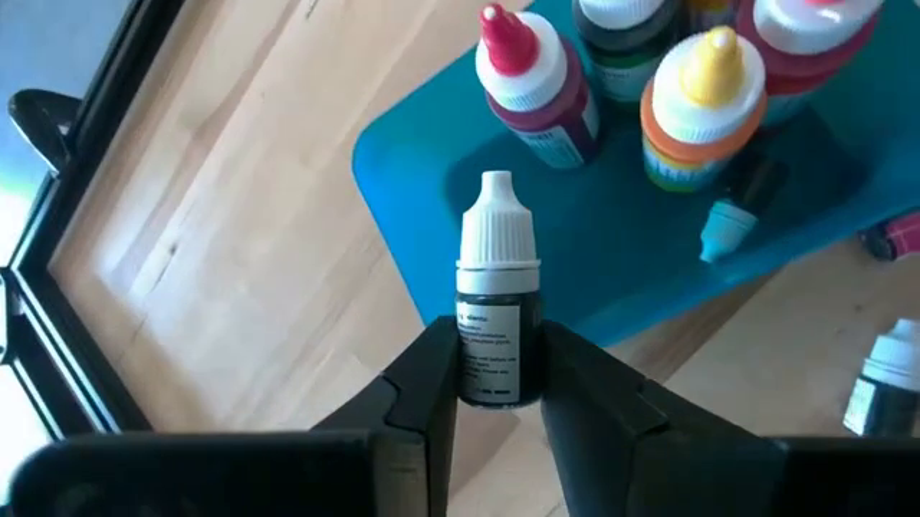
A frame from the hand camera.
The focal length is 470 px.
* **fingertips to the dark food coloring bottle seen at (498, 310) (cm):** 2
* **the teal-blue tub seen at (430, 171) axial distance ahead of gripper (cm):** 10
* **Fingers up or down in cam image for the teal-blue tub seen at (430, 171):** up
